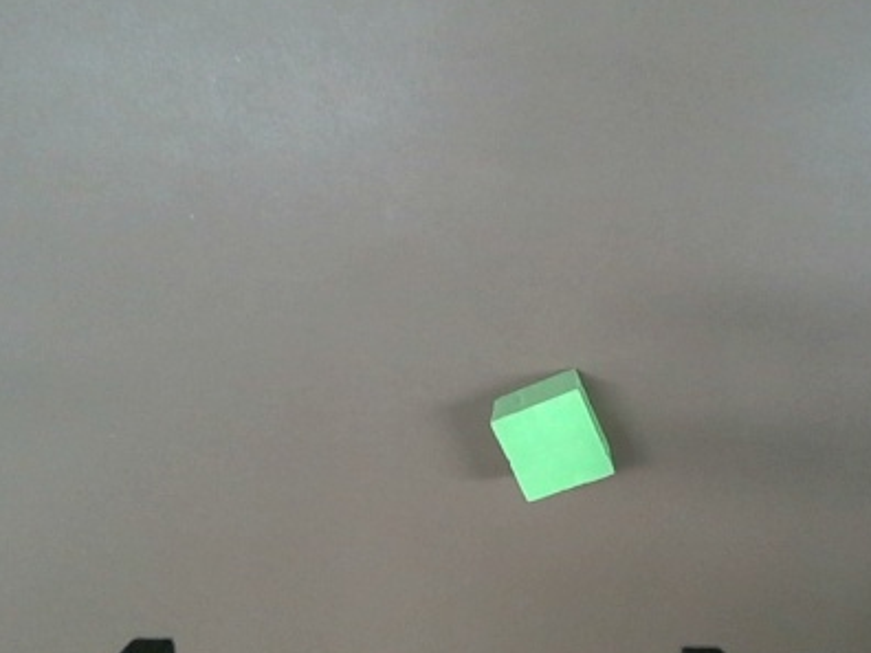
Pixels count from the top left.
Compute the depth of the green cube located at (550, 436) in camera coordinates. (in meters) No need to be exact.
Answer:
0.53 meters
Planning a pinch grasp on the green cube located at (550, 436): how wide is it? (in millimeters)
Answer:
61 millimeters
